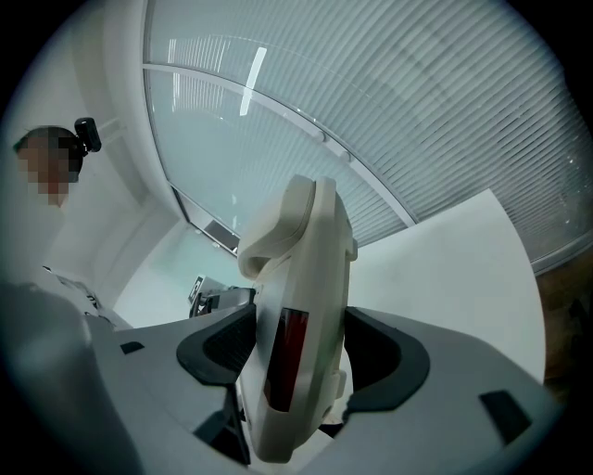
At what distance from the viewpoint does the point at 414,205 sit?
38.1cm

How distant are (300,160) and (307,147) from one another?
0.054m

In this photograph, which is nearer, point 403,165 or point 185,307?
point 403,165

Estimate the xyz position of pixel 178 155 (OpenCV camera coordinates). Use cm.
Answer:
(-78.1, -53.2, 68.3)

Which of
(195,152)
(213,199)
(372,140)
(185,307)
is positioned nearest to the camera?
(372,140)

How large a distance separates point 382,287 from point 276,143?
577mm

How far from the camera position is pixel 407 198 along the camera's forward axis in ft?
1.249

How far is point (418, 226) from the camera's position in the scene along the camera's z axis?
1.146 feet

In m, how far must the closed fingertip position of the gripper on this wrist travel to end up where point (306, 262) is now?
0.046

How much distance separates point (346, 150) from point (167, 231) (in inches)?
92.99

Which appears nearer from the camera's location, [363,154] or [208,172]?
[363,154]

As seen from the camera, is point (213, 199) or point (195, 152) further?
point (213, 199)

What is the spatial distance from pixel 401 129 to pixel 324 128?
20.8 cm

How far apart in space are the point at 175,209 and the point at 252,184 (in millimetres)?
1670

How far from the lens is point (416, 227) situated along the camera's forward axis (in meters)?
0.354

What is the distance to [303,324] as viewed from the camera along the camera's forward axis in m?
0.073

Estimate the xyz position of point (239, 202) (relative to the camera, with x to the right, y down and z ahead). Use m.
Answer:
(-0.341, -0.198, 0.789)

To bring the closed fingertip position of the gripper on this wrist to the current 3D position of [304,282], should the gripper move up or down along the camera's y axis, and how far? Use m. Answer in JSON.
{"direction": "up", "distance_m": 0.026}

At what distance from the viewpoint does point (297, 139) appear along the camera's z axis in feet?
1.302

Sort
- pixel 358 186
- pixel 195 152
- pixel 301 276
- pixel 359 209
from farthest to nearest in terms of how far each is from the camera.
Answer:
pixel 195 152
pixel 359 209
pixel 358 186
pixel 301 276

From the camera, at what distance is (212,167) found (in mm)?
651

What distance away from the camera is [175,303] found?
137.9cm

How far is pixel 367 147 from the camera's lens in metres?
0.332

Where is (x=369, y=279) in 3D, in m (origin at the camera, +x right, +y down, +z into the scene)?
(0.242, 0.146, 0.425)

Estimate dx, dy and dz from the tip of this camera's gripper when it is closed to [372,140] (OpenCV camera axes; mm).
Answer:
(212, -313, 205)

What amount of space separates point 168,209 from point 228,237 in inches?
42.44

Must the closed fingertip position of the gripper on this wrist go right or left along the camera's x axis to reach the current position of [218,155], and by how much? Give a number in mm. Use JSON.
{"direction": "left", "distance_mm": 374}
